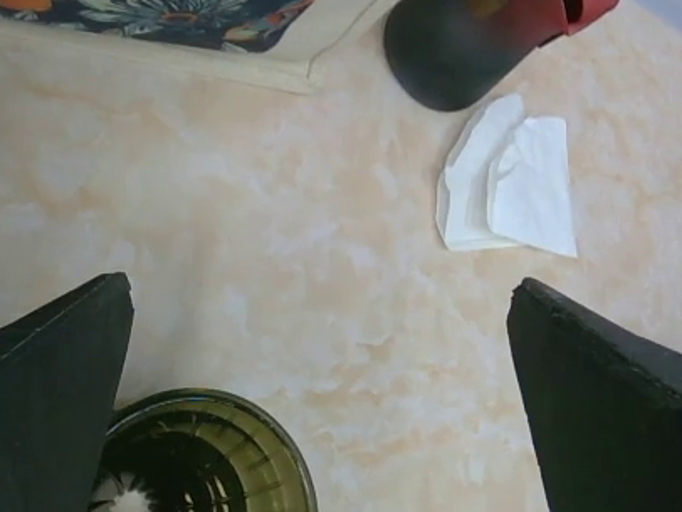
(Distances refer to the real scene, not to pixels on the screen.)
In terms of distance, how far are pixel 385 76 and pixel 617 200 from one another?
0.797ft

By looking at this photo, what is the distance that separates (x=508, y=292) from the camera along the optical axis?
18.32 inches

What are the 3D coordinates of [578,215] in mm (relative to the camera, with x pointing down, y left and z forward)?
(-32, -187, 525)

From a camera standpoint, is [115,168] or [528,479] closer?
[115,168]

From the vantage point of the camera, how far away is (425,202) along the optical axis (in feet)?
1.447

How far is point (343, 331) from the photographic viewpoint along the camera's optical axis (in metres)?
0.386

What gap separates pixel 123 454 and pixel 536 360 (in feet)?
0.729

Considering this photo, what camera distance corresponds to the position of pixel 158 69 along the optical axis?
1.160ft

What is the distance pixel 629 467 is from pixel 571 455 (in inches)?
0.82

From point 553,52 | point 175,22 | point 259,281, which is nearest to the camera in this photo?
point 175,22

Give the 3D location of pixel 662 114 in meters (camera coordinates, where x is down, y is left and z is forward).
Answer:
(-0.134, -0.305, 0.625)

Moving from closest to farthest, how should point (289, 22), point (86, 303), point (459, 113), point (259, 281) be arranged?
point (86, 303) < point (289, 22) < point (259, 281) < point (459, 113)

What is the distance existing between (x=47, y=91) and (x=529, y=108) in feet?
1.187

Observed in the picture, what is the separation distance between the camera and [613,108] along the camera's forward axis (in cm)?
58.4

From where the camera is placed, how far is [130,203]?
1.088 ft

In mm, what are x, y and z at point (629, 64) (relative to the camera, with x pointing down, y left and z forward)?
(-180, -270, 613)

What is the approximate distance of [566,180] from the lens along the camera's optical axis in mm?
525

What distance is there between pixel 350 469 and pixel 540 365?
261mm

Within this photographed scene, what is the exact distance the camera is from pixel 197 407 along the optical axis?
0.254 meters

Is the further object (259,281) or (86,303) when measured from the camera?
(259,281)

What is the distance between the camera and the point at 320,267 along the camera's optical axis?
386mm

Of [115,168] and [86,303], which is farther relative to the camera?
[115,168]

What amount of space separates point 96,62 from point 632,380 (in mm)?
319
